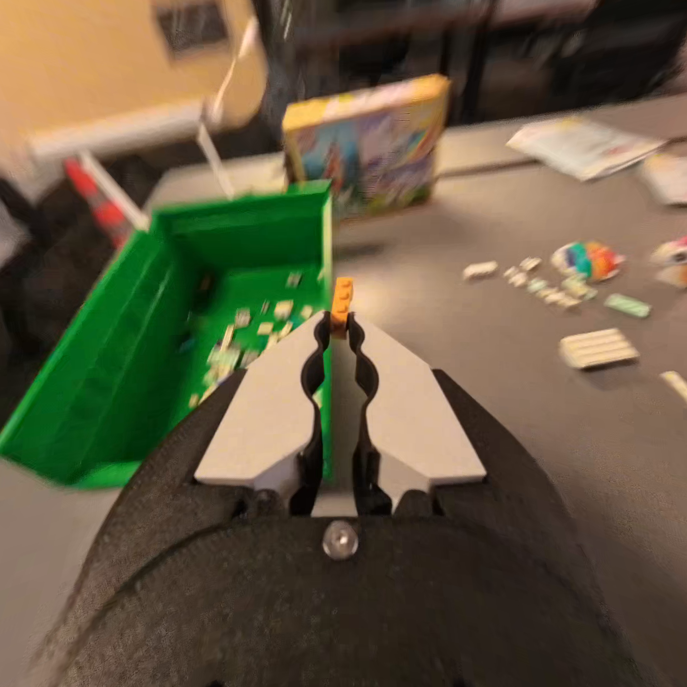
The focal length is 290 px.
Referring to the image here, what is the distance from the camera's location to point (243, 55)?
0.310m

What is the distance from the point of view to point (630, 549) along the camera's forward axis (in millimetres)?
197

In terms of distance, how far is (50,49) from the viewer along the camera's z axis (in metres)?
0.279

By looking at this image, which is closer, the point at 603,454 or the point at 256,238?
the point at 603,454

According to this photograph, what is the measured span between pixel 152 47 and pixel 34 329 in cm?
181.0

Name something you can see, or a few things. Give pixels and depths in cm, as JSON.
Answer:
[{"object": "green bin", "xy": [112, 363], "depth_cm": 26.1}, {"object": "yellow lego box", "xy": [366, 145], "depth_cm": 36.4}, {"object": "small orange lego brick", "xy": [343, 302], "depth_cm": 14.3}, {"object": "white ridged plate", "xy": [598, 348], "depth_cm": 26.7}]

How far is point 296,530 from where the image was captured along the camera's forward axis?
0.051 metres

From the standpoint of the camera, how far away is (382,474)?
0.072m

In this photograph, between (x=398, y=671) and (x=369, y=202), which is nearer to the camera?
(x=398, y=671)

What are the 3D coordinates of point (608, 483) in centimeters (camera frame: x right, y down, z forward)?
(20.1, 10.6, 21.9)

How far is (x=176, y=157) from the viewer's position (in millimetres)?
2029

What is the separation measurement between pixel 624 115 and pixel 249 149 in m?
2.631

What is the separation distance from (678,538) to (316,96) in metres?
4.257

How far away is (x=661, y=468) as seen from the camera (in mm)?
220

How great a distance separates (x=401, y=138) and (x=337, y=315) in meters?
0.343

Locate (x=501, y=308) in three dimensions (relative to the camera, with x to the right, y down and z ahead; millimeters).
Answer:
(177, -39, 322)

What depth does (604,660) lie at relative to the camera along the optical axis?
3.9 cm

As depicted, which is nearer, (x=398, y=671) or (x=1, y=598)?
(x=398, y=671)
